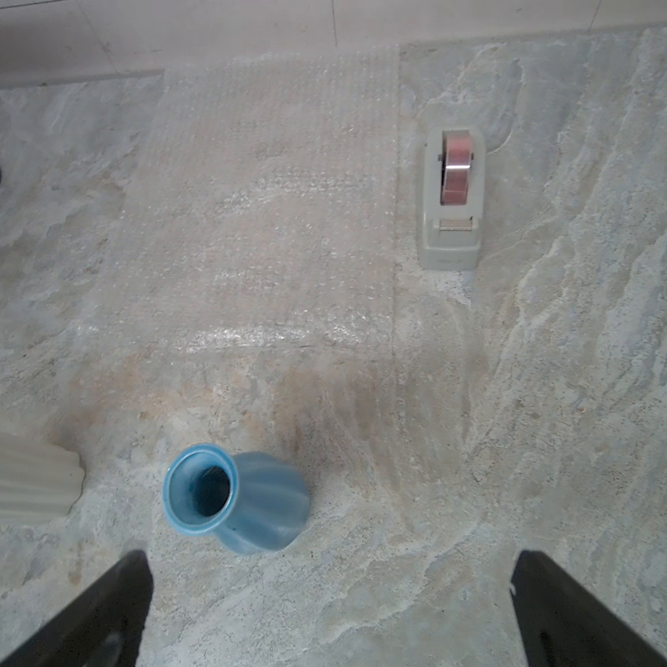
On which side of the blue vase, left or right as the camera sees it, should a brace go so it doesn't tip when the gripper pulls it sideways? Answer: right
If the gripper moved a little to the left in this view, would it get closer to the blue vase? Answer: yes
